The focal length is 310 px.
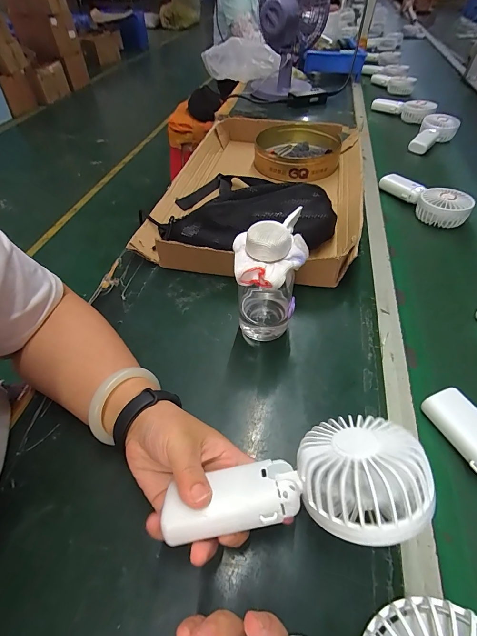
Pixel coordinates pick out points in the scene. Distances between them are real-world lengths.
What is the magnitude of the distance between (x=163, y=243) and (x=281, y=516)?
1.203 ft

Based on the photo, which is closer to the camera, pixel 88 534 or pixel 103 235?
pixel 88 534

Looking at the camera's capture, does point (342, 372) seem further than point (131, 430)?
Yes

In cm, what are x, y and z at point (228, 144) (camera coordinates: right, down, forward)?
(-2.5, -43.2, 77.3)

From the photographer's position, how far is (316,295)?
17.93 inches

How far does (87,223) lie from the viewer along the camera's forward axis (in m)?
1.750

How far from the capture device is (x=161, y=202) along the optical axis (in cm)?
56.3

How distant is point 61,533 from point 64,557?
1.9 centimetres

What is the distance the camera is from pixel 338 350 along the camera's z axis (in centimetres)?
38.6

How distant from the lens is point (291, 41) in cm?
87.4

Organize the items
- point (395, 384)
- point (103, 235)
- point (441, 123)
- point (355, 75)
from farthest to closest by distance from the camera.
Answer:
point (103, 235), point (355, 75), point (441, 123), point (395, 384)

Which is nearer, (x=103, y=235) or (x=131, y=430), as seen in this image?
(x=131, y=430)

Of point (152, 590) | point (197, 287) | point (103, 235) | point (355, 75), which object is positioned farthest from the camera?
point (103, 235)

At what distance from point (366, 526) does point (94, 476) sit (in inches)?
9.77

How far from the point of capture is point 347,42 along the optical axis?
1.054 m

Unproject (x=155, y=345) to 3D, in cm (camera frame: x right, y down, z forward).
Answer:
(-10.7, 3.5, 40.3)

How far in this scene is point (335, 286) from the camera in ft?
1.510

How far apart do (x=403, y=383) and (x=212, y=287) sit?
11.11 inches

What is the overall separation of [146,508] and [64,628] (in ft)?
0.297

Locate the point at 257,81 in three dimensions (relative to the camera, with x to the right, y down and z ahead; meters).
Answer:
(0.063, -0.768, 1.011)

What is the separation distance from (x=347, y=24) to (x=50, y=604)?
7.194 feet

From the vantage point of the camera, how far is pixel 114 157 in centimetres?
210.8

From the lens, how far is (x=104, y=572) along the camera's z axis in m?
0.254
